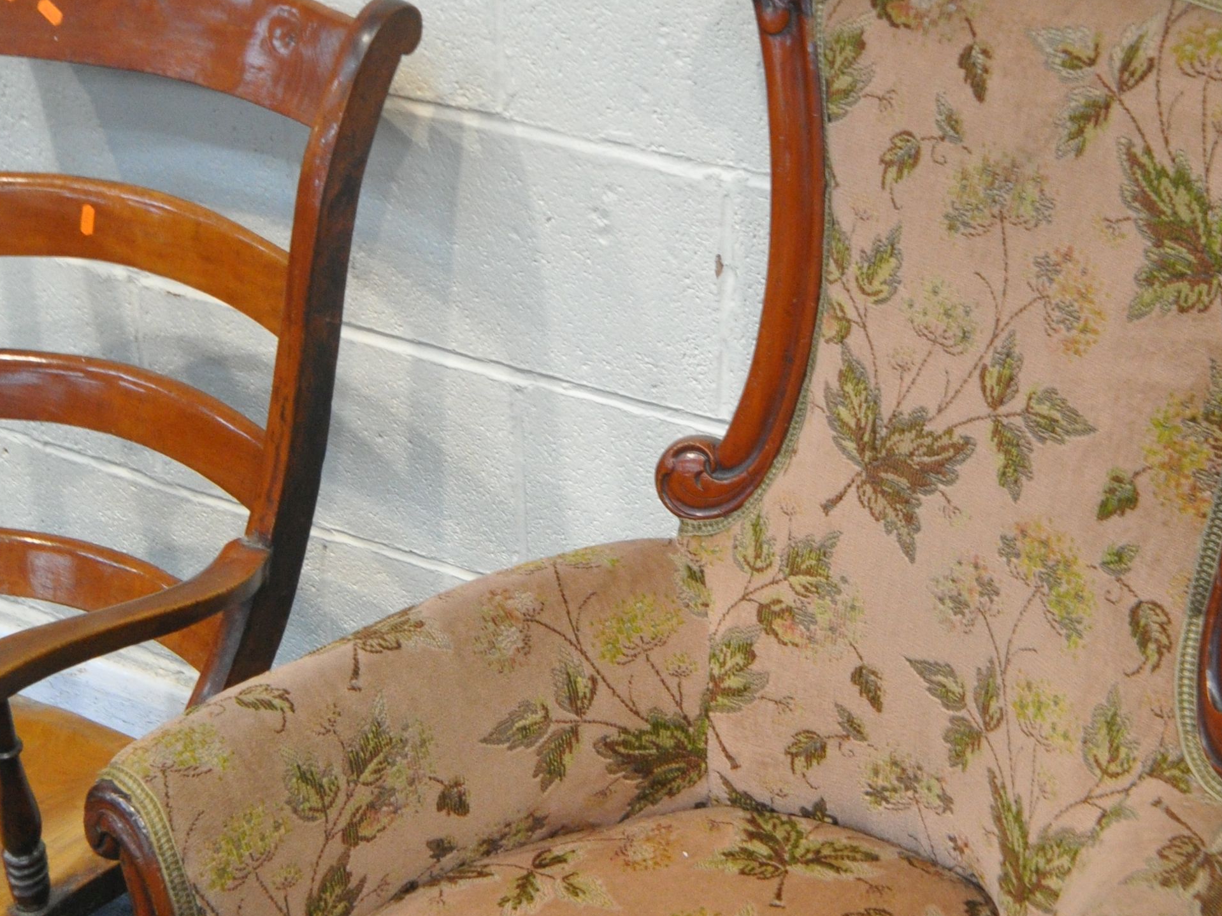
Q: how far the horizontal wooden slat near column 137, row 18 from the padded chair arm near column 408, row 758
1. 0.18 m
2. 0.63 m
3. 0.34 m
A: 2. 0.63 m
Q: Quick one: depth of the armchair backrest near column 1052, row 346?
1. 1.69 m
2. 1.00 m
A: 1. 1.69 m
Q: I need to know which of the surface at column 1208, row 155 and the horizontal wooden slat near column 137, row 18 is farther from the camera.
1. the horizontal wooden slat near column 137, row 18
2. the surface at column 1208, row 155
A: 1. the horizontal wooden slat near column 137, row 18
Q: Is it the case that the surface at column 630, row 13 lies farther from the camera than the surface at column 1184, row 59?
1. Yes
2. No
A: 1. Yes
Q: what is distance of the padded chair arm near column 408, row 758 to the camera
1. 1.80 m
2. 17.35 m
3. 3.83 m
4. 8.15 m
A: 1. 1.80 m
